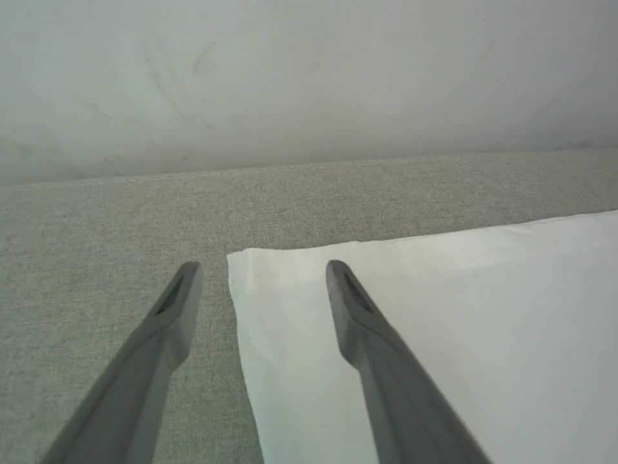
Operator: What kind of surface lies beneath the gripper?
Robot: A grey, fabric-like surface.
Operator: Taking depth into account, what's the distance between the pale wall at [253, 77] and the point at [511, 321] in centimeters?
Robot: 23.4cm
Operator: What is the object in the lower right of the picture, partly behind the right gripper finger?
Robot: It is a plain white sheet of material that resembles cloth.
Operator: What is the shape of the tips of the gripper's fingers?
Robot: The tips of the gripper's fingers are narrow and rounded.
